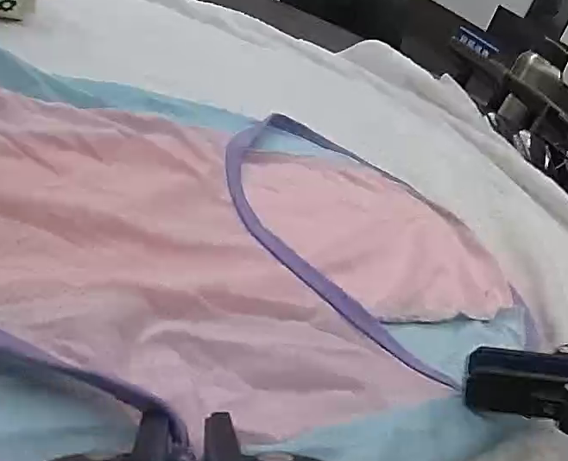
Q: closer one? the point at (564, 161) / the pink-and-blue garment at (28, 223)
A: The pink-and-blue garment at (28, 223).
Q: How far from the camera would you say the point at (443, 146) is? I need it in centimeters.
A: Around 76 cm.
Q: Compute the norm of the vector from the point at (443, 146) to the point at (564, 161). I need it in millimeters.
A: Around 509 mm.
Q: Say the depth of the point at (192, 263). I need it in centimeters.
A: Around 26 cm.
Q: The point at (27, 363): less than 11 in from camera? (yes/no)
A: Yes.
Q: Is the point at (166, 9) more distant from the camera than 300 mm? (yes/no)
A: Yes.
